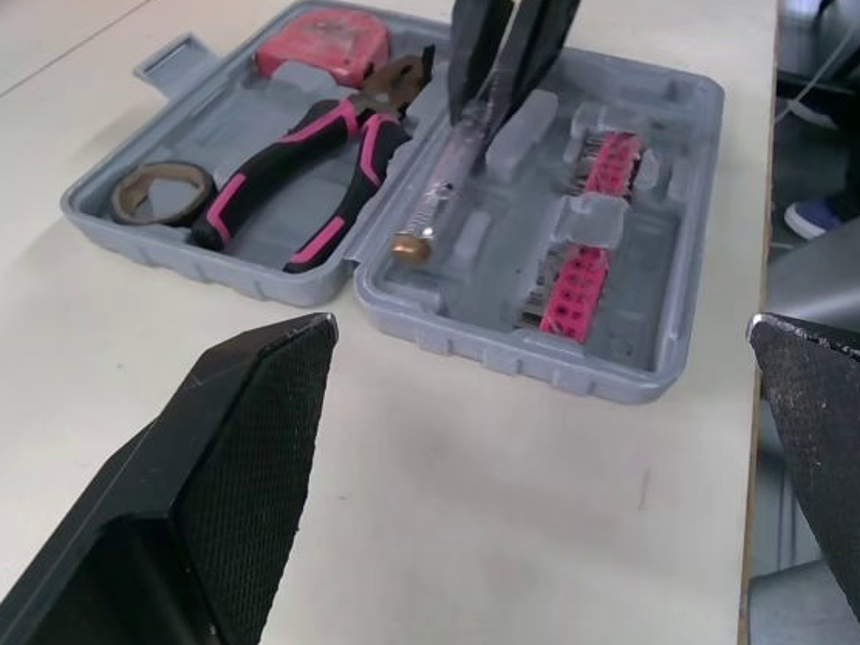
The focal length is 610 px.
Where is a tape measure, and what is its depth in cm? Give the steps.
Position in the image: (319, 44)
Opposite edges: (269, 37), (389, 53)
Size in the image = sqrt((389 - 269)^2 + (53 - 37)^2) = 121 px
Real size: about 6.3 cm
Distance from the camera = focal length * real size / size in the image = 610 * 6.3 / 121 = 31.8 cm
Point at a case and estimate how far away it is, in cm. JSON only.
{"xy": [503, 367], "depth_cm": 20.8}
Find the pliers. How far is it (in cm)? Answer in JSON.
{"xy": [277, 161], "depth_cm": 25.6}
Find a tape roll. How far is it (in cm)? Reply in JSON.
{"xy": [161, 192], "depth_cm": 25.2}
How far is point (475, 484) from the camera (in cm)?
18.6
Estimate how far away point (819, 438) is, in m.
0.083
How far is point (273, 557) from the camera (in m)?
0.075
